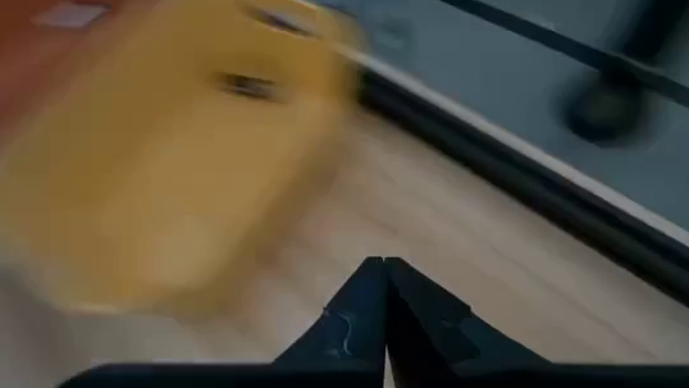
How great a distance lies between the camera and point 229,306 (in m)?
0.252

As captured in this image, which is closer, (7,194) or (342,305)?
(342,305)

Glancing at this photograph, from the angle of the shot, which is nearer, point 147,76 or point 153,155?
point 147,76

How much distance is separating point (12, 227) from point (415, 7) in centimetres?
140.2

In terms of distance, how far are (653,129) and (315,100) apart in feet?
3.752

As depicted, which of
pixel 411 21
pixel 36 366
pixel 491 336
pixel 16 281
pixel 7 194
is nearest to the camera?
pixel 491 336

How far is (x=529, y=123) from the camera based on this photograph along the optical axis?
114.8 cm

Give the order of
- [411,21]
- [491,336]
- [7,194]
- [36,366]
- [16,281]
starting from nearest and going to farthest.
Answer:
[491,336] → [7,194] → [36,366] → [16,281] → [411,21]

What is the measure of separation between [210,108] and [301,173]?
3.27 inches

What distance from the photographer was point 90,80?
235 mm

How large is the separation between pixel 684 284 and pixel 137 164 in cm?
32.9

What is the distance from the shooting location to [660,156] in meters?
1.051

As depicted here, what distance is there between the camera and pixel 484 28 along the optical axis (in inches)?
52.22

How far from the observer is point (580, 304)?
0.226 metres

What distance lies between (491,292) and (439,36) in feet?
4.082

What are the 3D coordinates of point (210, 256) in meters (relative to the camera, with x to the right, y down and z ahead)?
(-0.087, 0.041, 0.269)

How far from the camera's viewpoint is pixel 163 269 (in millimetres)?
269

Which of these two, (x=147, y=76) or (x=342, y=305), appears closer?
(x=342, y=305)

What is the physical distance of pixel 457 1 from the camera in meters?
1.406

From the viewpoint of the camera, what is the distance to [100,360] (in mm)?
247

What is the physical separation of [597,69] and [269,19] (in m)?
1.224

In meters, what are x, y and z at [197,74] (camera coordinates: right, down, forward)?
(-0.099, -0.080, 0.281)

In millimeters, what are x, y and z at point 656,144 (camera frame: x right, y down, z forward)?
(796, -127, 1069)
